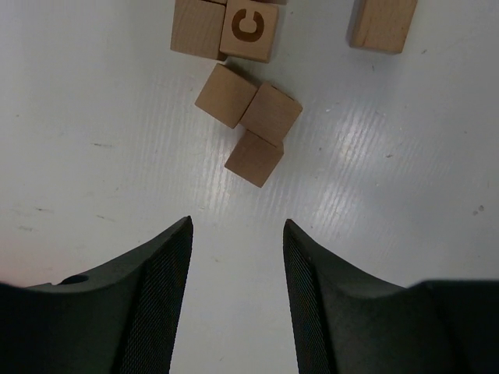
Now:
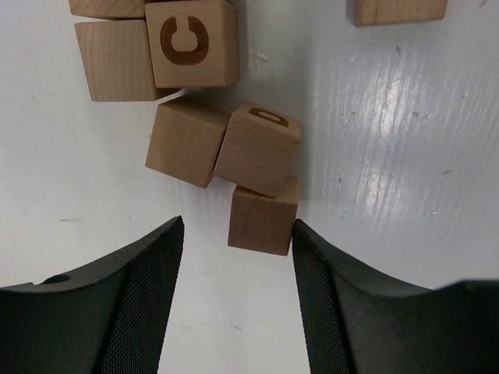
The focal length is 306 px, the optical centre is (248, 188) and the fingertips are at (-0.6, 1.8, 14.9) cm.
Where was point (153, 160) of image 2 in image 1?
[201, 101]
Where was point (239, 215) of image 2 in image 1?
[243, 146]
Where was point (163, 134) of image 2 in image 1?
[215, 83]
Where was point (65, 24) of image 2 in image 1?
out of view
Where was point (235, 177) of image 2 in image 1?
[253, 127]
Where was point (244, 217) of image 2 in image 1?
[245, 149]
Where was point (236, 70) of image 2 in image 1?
[270, 54]
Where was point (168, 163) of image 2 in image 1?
[212, 105]
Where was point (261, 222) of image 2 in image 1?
[254, 156]
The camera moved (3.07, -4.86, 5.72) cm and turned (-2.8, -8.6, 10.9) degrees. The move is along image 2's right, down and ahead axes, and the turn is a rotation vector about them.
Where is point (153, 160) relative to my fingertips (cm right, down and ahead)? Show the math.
In image 1: (201, 101)
Lens distortion: small
Corrected for the turn = (201, 101) rotated by (2.8, 8.6, -10.9) degrees = (230, 92)
Parallax in x = 230 − 153 = 77 px
Pixels from centre = 230 − 248 = -18 px
Depth = (focal length × move right − pixels from centre × move ahead) / parallax = (306 × 3.07 − (-18) × 5.72) / 77 = (939.42 − (-102.96)) / 77 = 1042.38 / 77 = 13.5 cm
Right of the camera = (x − centre x) × depth / focal length = (153 − 248) × 13.5 / 306 = -4.2 cm
Down from the camera = (y − centre y) × depth / focal length = (160 − 188) × 13.5 / 306 = -1.2 cm
From the fingertips = (right, down, depth) − fingertips = (-4.2, -1.2, 13.5) − (-0.6, 1.8, 14.9) = (-3.6, -3.0, -1.4) cm
Between the fingers? no
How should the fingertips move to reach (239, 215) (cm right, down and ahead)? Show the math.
In image 1: (243, 146)
Lens distortion: small
Corrected for the turn = (243, 146) rotated by (2.8, 8.6, -10.9) degrees = (280, 128)
Parallax in y = 128 − 215 = -87 px
Pixels from centre = 128 − 188 = -60 px
Depth = (focal length × move down − pixels from centre × move ahead) / parallax = (306 × (-4.86) − (-60) × 5.72) / (-87) = (-1487.16 − (-343.2)) / (-87) = -1143.96 / (-87) = 13.1 cm
Right of the camera = (x − centre x) × depth / focal length = (239 − 248) × 13.1 / 306 = -0.4 cm
Down from the camera = (y − centre y) × depth / focal length = (215 − 188) × 13.1 / 306 = 1.2 cm
From the fingertips = (right, down, depth) − fingertips = (-0.4, 1.2, 13.1) − (-0.6, 1.8, 14.9) = (0.2, -0.6, -1.8) cm
Between the fingers? maybe
